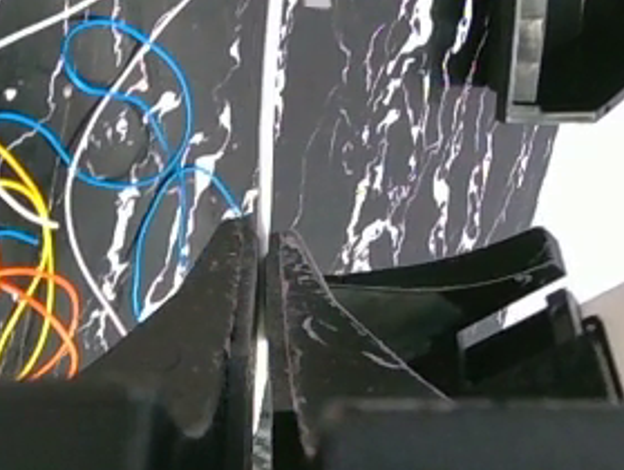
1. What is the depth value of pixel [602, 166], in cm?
About 79.5 cm.
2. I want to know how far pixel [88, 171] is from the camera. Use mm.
377 mm, roughly.
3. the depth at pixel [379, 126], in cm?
Pixel [379, 126] sits about 54.0 cm away.
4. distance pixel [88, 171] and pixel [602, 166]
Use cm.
roughly 55.3 cm
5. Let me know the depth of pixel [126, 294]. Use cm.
I'd estimate 42.3 cm.
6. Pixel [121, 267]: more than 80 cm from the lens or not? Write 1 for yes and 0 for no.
0
